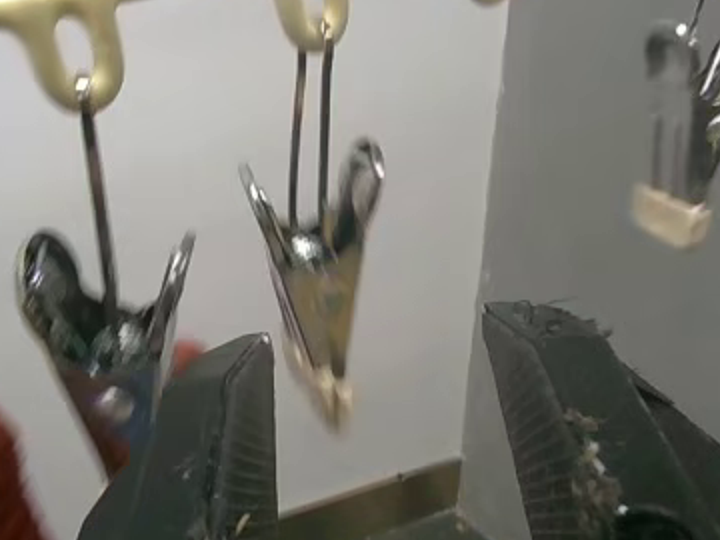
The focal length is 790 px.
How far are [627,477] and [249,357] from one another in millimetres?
46

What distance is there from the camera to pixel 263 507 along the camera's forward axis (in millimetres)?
85

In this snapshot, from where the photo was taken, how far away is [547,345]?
85 millimetres

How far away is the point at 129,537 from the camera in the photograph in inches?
2.60

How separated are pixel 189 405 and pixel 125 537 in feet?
0.059

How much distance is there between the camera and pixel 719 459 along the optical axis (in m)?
0.070

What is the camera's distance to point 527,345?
86 mm

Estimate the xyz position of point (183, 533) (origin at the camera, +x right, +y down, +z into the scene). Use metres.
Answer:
(-0.015, 0.022, 0.066)

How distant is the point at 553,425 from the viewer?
0.076 m

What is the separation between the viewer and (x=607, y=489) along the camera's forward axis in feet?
0.220

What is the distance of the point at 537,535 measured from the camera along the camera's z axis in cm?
8.5

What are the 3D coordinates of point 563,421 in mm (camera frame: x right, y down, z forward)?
(19, 14, 74)

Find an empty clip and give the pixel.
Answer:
[317, 265]
